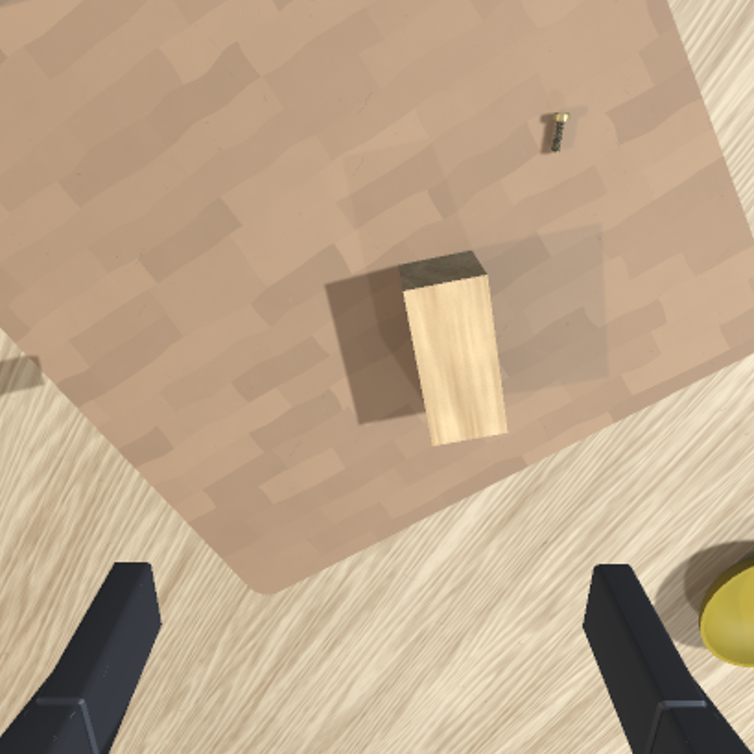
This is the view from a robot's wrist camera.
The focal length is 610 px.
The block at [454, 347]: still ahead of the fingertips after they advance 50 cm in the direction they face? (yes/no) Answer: No.
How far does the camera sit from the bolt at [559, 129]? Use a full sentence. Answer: The photo places the bolt at [559, 129] at a depth of 32.5 cm.
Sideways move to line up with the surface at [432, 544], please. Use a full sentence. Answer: To line the gripper up with the surface at [432, 544], it needs to move 4.2 cm right.
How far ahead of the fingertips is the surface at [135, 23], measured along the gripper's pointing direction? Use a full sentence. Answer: The remaining forward travel before the fingers are even with the surface at [135, 23] is 25.5 cm.
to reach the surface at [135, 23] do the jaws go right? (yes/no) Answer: No.
